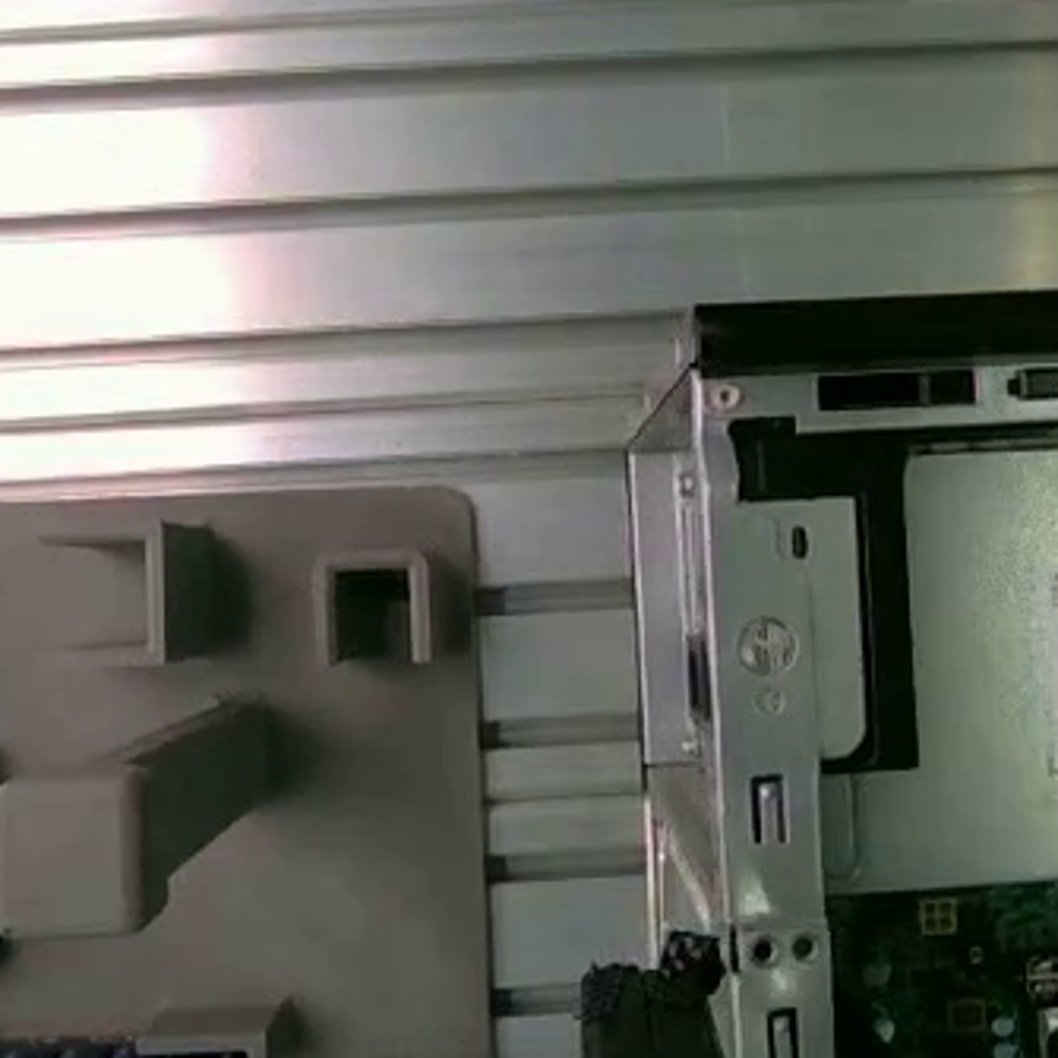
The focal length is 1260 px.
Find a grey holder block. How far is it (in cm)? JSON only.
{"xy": [86, 847], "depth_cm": 22.7}
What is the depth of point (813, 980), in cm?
20.3
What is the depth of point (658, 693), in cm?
36.5
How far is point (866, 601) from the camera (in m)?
0.207
